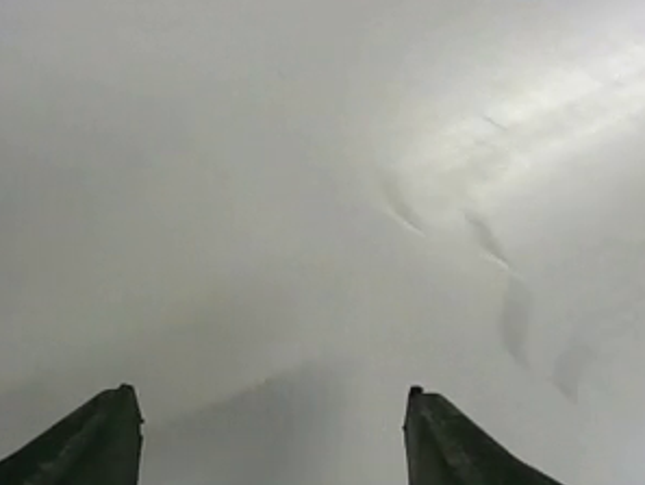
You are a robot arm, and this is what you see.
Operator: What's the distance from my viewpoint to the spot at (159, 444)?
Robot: It's roughly 18.5 centimeters from the lens.
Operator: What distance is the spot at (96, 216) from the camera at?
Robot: Somewhere near 18.1 centimeters.
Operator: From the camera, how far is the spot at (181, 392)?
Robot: Its depth is about 18.4 centimeters.
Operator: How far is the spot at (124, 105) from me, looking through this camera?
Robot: I'd say 18.0 centimeters.
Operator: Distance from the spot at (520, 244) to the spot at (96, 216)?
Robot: Roughly 9.1 centimeters in a straight line.
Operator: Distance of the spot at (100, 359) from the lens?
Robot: 18.3 centimeters or so.
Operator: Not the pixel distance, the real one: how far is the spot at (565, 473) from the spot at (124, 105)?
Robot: approx 12.6 centimeters
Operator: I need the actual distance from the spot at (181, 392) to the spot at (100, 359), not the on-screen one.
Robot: 1.9 centimeters
